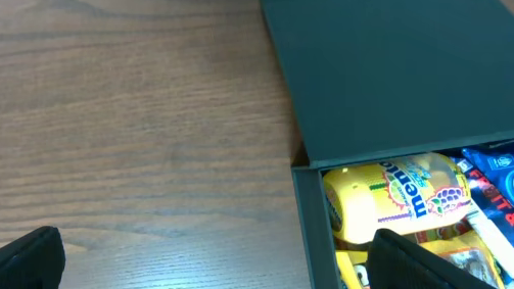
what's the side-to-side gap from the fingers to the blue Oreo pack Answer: Right 8.9 inches
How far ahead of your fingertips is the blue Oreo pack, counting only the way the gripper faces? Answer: About 5.8 inches
